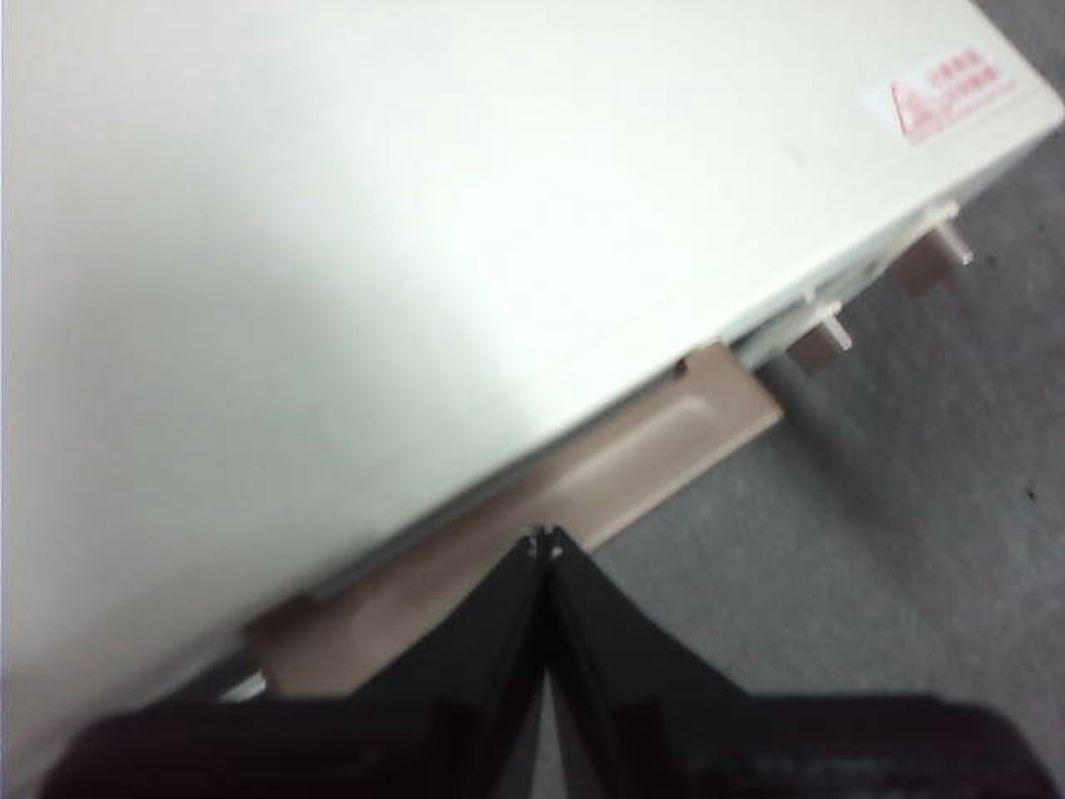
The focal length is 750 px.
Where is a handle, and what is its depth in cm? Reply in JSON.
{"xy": [664, 458], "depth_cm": 18.5}
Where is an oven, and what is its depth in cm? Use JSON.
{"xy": [416, 248], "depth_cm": 18.0}
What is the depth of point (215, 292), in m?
0.167
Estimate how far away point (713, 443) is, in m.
0.188
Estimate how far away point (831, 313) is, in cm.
33.2
